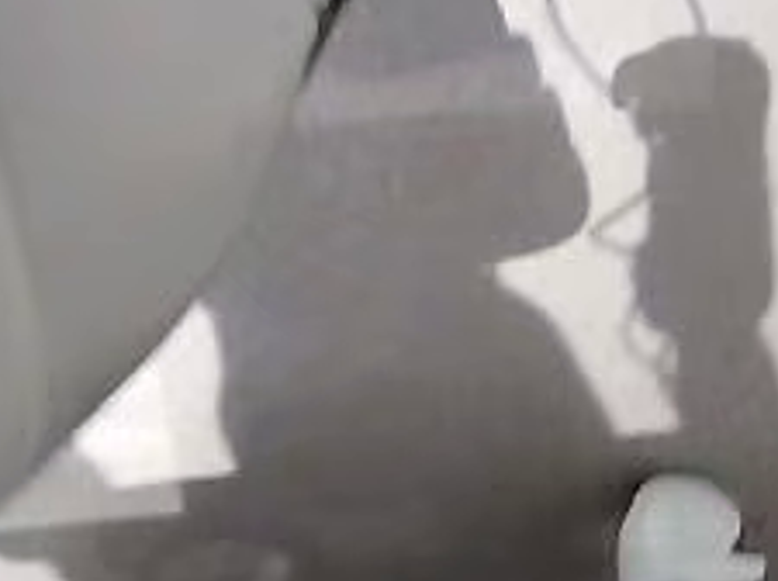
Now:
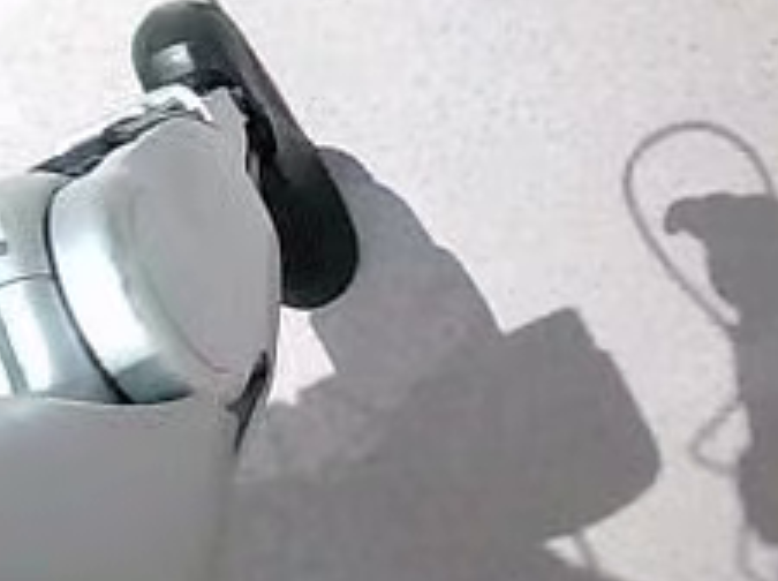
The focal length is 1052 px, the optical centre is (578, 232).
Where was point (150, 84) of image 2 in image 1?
out of view
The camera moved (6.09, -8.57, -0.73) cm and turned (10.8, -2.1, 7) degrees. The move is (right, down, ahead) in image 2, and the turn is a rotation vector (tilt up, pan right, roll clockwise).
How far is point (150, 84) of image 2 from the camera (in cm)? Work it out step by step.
Match in image 1: out of view, so can't triangulate
Estimated depth ≈ 59.6 cm
